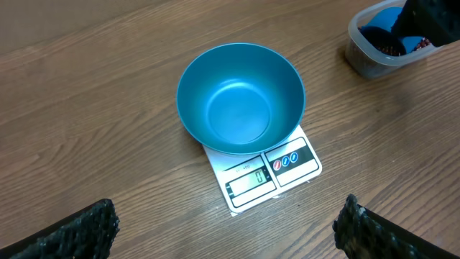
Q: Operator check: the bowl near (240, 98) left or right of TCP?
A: right
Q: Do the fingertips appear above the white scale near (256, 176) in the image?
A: no
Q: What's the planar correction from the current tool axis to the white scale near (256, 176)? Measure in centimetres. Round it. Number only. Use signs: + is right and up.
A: [+4, -14]
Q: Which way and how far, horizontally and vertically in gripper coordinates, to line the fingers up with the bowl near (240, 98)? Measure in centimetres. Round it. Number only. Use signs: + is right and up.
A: [+2, -5]
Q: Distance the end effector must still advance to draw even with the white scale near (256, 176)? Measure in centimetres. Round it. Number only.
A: 21
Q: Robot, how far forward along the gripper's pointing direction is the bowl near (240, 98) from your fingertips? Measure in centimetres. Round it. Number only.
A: 29
